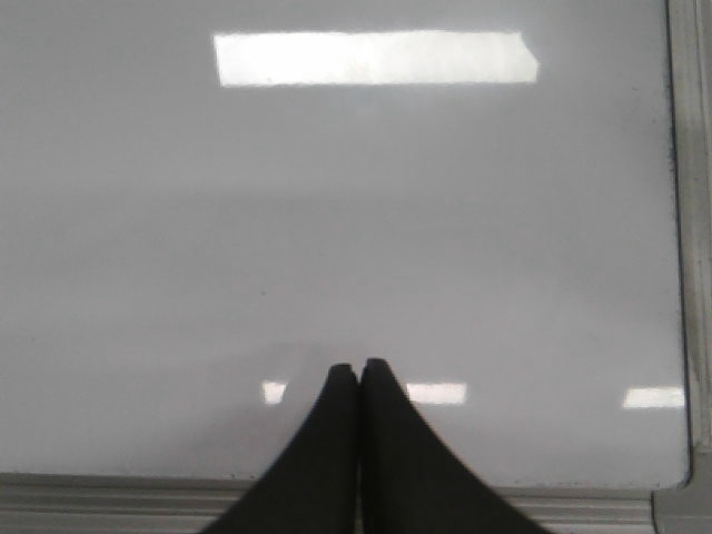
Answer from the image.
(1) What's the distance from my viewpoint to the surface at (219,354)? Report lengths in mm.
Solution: In this image, the depth of the surface at (219,354) is roughly 155 mm.
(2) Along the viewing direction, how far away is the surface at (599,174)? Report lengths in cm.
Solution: The surface at (599,174) sits 16.7 cm from the camera.
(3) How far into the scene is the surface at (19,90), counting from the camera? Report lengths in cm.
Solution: The range from the camera to the surface at (19,90) is 16.0 cm.
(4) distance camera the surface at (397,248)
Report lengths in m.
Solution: In this image, the depth of the surface at (397,248) is roughly 0.162 m.
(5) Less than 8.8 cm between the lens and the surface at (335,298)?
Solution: nope
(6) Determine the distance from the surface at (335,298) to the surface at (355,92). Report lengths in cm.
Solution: The 3D distance between the surface at (335,298) and the surface at (355,92) comes to 6.4 cm.
